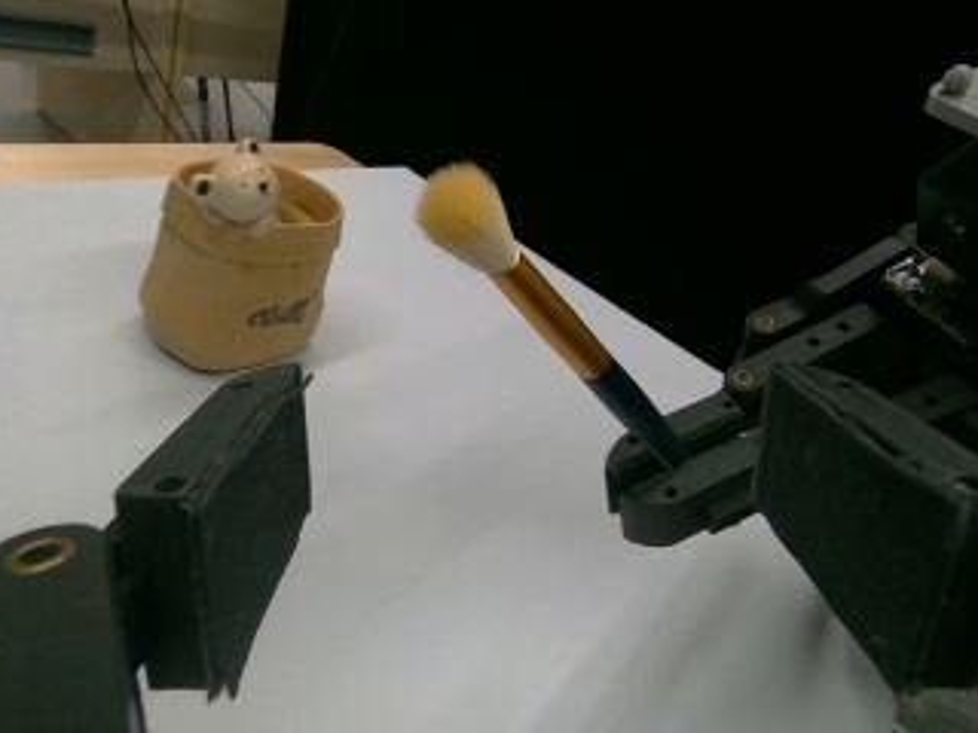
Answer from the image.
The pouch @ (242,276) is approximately 74 mm in width.
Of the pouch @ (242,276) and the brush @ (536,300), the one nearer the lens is the brush.
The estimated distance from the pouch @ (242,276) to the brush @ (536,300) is 199 mm.
